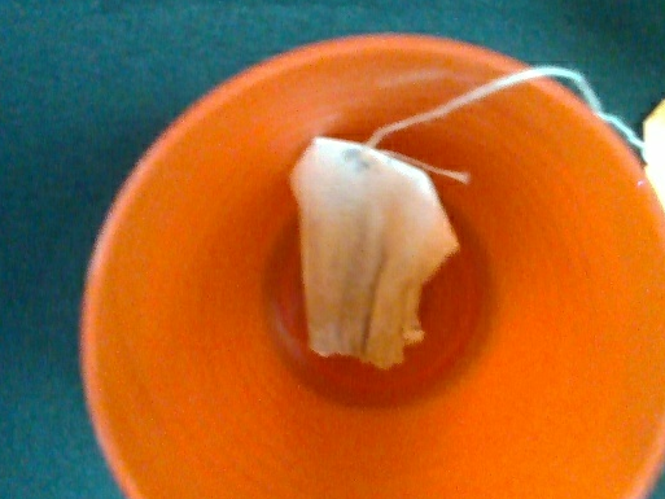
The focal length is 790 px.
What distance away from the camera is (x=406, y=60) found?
4.03 inches

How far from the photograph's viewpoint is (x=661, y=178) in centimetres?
18.0

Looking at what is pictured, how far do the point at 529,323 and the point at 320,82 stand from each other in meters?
0.070

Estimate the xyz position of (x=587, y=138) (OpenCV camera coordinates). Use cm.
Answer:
(3.3, -1.4, 10.0)

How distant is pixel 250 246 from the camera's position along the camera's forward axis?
163mm

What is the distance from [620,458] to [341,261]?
2.57 inches

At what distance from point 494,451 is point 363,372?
2.02 inches

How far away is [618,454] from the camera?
104 mm

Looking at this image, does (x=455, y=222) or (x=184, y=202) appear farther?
(x=455, y=222)

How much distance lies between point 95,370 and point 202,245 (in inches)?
1.41

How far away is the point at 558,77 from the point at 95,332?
124 mm

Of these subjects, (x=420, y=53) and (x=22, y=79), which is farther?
(x=22, y=79)

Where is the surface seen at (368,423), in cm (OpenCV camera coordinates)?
(0.8, 3.8, 17.3)

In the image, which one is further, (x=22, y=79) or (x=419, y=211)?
(x=22, y=79)

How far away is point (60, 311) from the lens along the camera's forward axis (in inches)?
7.37

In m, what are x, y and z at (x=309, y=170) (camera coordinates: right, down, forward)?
(-0.004, -0.014, 0.140)

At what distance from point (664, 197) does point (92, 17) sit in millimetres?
138

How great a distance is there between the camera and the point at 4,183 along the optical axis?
0.615ft

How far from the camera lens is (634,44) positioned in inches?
7.08

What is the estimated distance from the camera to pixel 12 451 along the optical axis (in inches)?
7.40

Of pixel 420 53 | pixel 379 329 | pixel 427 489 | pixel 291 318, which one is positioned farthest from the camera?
pixel 291 318

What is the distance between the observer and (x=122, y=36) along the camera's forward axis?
0.186 meters

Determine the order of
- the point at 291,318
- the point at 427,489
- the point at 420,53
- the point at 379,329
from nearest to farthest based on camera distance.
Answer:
the point at 420,53 < the point at 427,489 < the point at 379,329 < the point at 291,318
